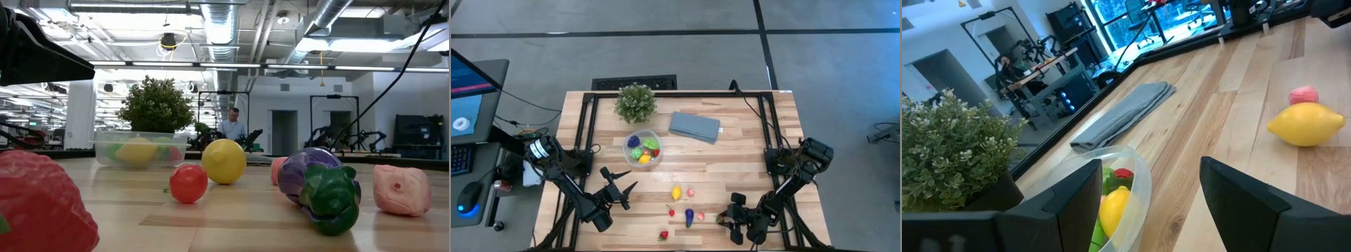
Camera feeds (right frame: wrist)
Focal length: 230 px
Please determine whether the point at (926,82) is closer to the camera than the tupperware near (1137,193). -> no
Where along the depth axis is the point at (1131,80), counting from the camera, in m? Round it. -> approximately 0.73 m
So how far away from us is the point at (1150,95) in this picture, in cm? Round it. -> approximately 51 cm
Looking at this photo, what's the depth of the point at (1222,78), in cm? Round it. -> approximately 45 cm
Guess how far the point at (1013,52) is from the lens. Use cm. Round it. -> approximately 352 cm
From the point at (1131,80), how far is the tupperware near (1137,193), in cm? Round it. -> approximately 55 cm
